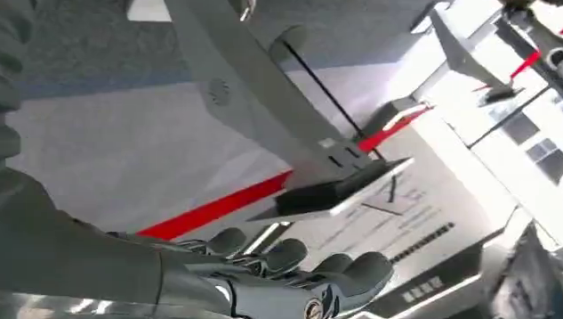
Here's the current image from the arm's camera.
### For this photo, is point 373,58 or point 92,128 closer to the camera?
point 92,128

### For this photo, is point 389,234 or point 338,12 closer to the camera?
point 338,12

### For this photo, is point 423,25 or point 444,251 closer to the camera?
point 423,25

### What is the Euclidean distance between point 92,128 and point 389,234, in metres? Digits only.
4.32

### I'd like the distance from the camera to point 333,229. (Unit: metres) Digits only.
5.56

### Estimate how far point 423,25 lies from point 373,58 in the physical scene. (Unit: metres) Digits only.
0.60

